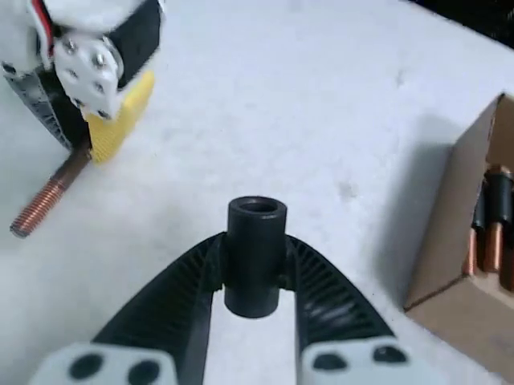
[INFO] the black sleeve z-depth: 0.11 meters
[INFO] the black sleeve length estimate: 0.04 meters
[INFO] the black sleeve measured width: 0.02 meters
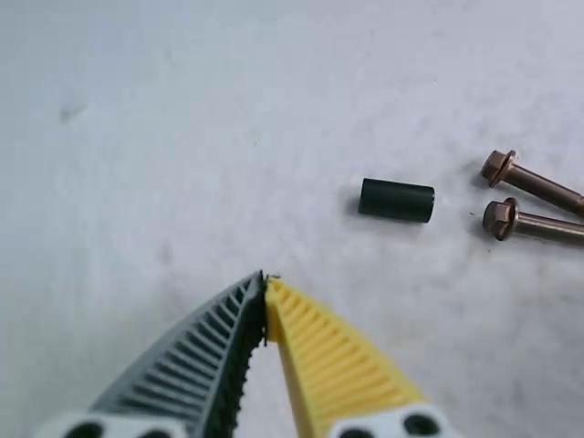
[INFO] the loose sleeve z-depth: 0.18 meters
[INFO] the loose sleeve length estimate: 0.03 meters
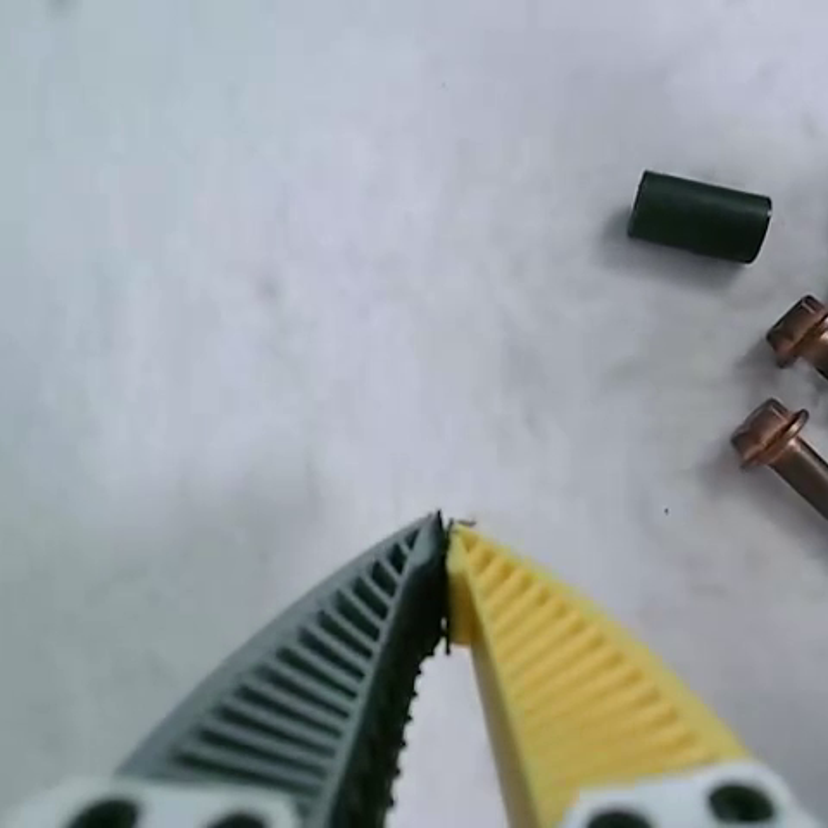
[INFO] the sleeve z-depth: 0.18 meters
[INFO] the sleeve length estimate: 0.03 meters
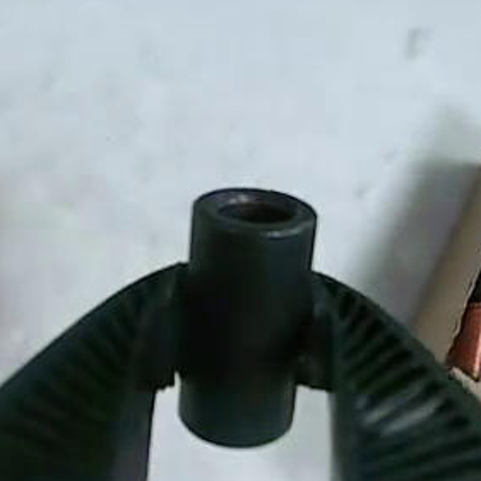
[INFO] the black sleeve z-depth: 0.12 meters
